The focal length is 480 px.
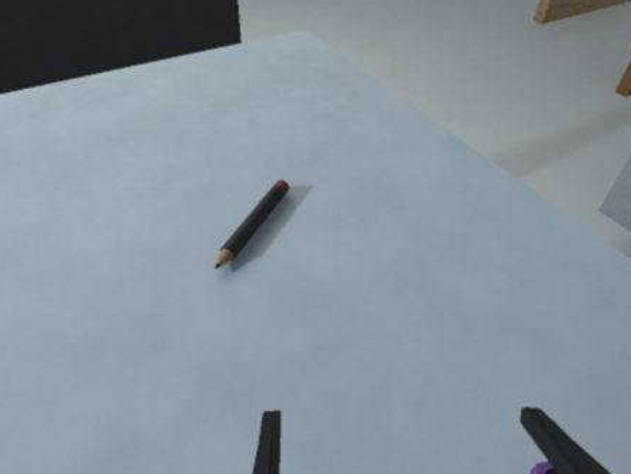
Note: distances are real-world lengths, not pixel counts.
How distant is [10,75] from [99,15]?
0.145 m

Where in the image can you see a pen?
(252, 224)

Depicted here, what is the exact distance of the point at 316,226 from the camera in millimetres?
313

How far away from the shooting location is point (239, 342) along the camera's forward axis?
24.9cm

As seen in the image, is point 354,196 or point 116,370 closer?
point 116,370

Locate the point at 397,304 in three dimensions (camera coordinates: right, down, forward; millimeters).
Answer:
(45, 38, 270)

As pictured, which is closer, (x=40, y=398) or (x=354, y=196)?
(x=40, y=398)

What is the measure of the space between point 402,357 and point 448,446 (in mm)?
46

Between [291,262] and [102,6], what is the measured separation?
54.8 cm

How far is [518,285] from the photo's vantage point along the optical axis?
28.2cm

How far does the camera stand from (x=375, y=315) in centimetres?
26.4

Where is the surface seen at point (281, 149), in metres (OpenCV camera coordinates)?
(-0.027, -0.069, 0.374)

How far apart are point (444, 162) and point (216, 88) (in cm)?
22.3

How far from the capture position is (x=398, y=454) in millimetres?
212

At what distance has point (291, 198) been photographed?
0.332 m

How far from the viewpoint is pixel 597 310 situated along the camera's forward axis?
272 mm

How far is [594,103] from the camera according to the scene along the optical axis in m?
2.121

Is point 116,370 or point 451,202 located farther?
point 451,202
